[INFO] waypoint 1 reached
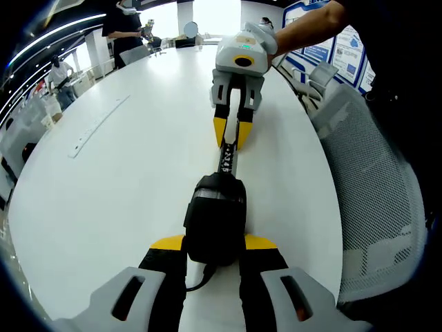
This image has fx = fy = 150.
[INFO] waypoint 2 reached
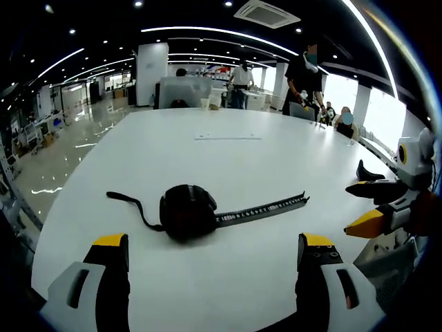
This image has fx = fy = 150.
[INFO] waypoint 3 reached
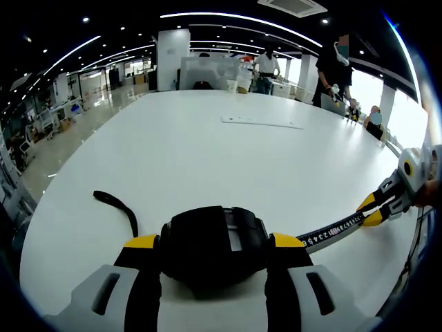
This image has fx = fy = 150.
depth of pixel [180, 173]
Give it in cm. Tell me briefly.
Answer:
25.1 cm or so.
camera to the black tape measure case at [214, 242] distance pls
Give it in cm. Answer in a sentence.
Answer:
The camera is 7.5 cm from the black tape measure case at [214, 242].
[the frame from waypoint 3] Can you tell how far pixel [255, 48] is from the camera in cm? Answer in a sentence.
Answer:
The camera is 465.3 cm from pixel [255, 48].
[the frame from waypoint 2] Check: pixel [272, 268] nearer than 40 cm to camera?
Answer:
Yes.
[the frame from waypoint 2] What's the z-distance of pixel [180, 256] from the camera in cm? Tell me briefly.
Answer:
Estimated at 20.1 cm.
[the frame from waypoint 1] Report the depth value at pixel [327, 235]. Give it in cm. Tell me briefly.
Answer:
16.6 cm.
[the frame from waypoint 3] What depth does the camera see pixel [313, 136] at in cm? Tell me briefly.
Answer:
Roughly 43.9 cm.
